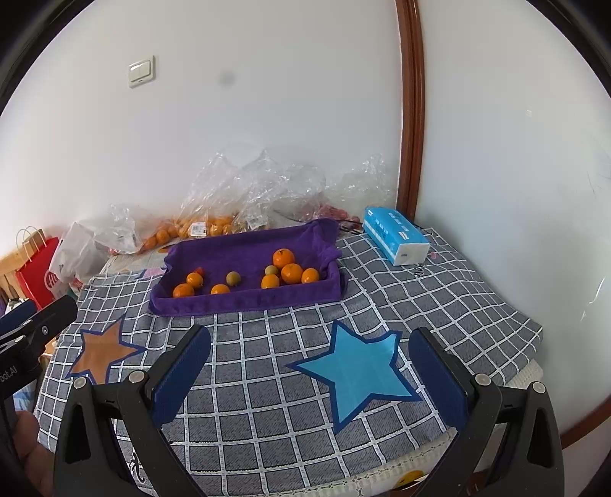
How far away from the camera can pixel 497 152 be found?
1.167 ft

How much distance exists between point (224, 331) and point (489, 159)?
0.64 m

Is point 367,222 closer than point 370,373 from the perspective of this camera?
No

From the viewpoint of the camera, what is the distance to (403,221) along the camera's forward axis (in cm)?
49.9

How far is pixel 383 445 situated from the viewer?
7.67 inches

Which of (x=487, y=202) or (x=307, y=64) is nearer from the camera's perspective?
(x=487, y=202)

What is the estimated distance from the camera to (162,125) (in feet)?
1.59

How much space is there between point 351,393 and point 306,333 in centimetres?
11.5

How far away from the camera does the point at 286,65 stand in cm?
47.5

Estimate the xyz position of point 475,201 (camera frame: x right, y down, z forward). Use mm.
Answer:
(409, -145, 465)

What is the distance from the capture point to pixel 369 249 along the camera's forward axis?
19.49 inches

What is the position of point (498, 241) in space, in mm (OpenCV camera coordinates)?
(433, -43, 410)

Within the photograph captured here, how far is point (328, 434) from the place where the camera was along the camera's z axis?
212 mm

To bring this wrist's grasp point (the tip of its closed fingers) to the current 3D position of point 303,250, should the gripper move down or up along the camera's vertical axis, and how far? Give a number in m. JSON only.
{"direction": "up", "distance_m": 0.058}

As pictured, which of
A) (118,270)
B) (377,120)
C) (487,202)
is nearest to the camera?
(487,202)

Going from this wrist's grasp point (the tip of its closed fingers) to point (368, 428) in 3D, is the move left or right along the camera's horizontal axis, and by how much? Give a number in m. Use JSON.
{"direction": "right", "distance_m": 0.067}

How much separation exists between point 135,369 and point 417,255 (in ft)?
1.82

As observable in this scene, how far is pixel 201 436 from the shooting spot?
19.6 centimetres

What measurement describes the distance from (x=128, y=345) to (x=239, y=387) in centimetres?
22.1

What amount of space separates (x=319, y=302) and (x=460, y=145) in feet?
1.73

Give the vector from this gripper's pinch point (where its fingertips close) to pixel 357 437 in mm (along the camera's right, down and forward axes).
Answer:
(53, 163, 78)

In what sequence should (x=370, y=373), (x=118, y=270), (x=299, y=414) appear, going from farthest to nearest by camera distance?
1. (x=118, y=270)
2. (x=370, y=373)
3. (x=299, y=414)

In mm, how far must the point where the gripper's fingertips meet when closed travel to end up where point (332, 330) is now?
221

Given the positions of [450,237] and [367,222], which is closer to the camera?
[367,222]

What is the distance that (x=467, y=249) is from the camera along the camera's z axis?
518 millimetres

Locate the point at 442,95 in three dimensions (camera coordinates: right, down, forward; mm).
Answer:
(366, -455, 456)

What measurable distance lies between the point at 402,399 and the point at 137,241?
24.99 inches
